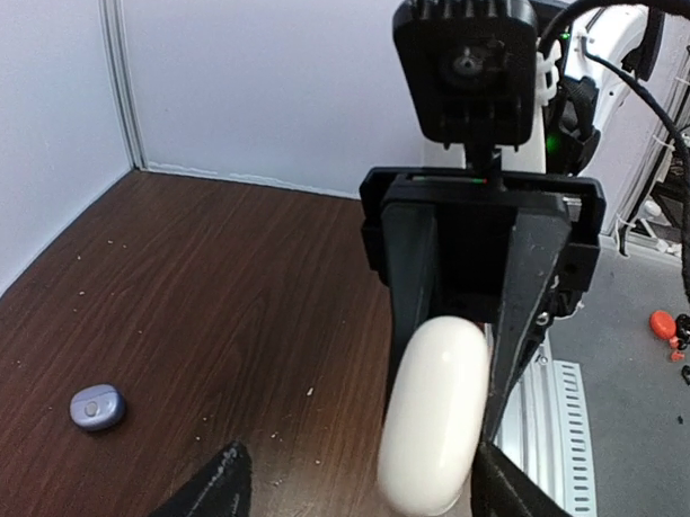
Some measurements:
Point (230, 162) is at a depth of 735 millimetres.
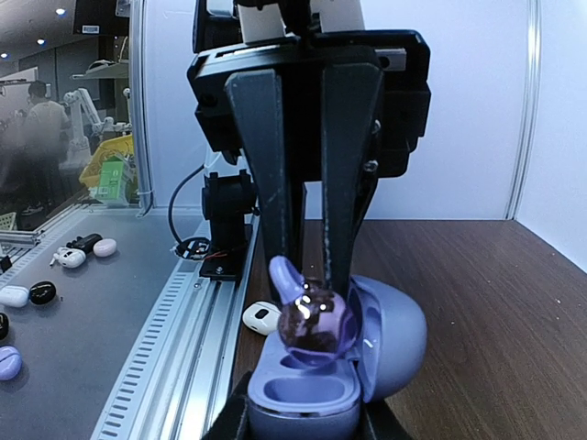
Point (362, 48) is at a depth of 99 millimetres.
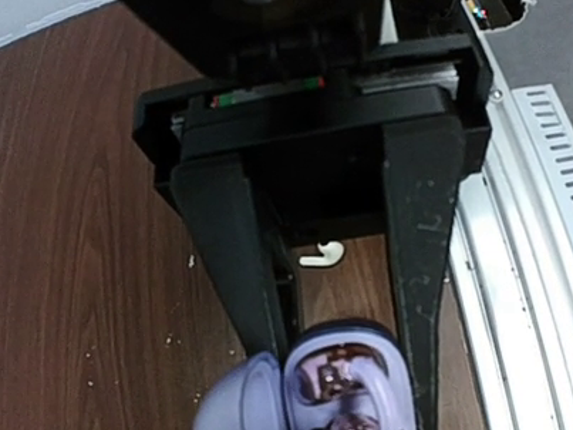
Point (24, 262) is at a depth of 397 millimetres.
